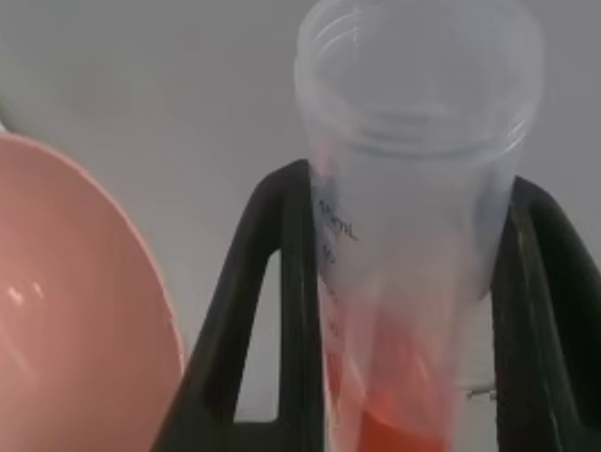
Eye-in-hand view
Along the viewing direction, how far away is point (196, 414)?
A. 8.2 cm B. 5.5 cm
A.
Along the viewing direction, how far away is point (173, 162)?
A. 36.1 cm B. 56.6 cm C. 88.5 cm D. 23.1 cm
A.
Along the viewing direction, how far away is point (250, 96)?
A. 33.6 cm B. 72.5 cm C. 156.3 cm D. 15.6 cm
A.
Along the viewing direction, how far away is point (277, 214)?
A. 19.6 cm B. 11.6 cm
B.
